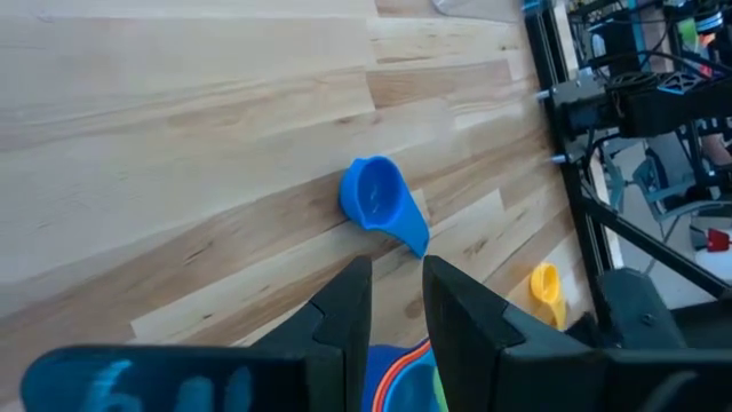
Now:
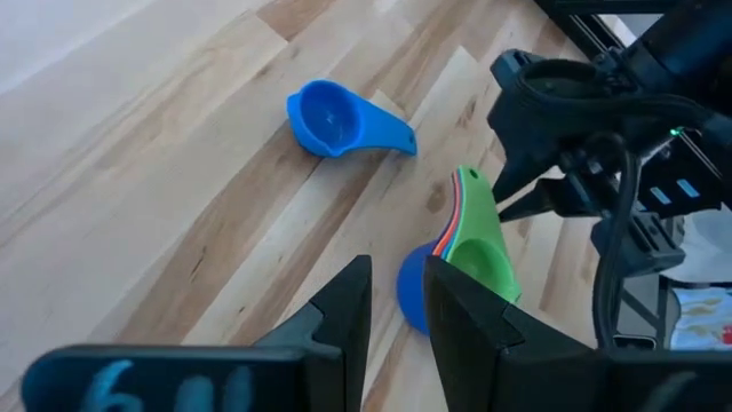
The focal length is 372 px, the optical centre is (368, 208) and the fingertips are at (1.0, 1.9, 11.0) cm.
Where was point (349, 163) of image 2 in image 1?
[367, 238]
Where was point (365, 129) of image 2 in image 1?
[397, 218]
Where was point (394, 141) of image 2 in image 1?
[411, 238]
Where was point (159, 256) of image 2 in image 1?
[167, 229]
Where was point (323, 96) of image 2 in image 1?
[381, 173]
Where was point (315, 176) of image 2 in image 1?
[334, 232]
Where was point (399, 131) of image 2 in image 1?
[420, 232]
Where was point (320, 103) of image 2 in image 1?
[376, 177]
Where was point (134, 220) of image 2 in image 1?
[168, 183]
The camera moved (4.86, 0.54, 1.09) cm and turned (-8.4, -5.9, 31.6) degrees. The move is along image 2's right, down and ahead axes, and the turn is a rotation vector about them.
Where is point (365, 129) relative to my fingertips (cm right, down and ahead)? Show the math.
Same point in image 1: (397, 218)
Lens distortion: small
Without the rotation = (397, 218) rotated by (8.4, 5.9, -31.6) degrees = (421, 138)
Disparity in x = 421 − 365 = 56 px
Pixels from centre = 421 − 368 = 53 px
Depth = (focal length × move right − pixels from centre × move ahead) ÷ disparity = (372 × 4.86 − 53 × 1.09) ÷ 56 = (1807.92 − 57.77) ÷ 56 = 1750.15 ÷ 56 = 31.3 cm
Right of the camera = (x − centre x) × depth ÷ focal length = (365 − 368) × 31.3 ÷ 372 = -0.3 cm
Down from the camera = (y − centre y) × depth ÷ focal length = (129 − 208) × 31.3 ÷ 372 = -6.6 cm
From the fingertips = (right, down, depth) − fingertips = (-0.3, -6.6, 31.3) − (1.0, 1.9, 11.0) = (-1.3, -8.5, 20.3) cm
Would the fingertips close on that exact spot? no
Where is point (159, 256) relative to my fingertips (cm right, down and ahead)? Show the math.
Same point in image 1: (167, 229)
Lens distortion: small
Without the rotation = (167, 229) rotated by (8.4, 5.9, -31.6) degrees = (239, 264)
Disparity in x = 239 − 159 = 80 px
Pixels from centre = 239 − 368 = -129 px
Depth = (focal length × move right − pixels from centre × move ahead) ÷ disparity = (372 × 4.86 − (-129) × 1.09) ÷ 80 = (1807.92 − (-140.61)) ÷ 80 = 1948.53 ÷ 80 = 24.4 cm
Right of the camera = (x − centre x) × depth ÷ focal length = (159 − 368) × 24.4 ÷ 372 = -13.7 cm
Down from the camera = (y − centre y) × depth ÷ focal length = (256 − 208) × 24.4 ÷ 372 = 3.1 cm
From the fingertips = (right, down, depth) − fingertips = (-13.7, 3.1, 24.4) − (1.0, 1.9, 11.0) = (-14.7, 1.2, 13.4) cm
Would the fingertips close on that exact spot? no
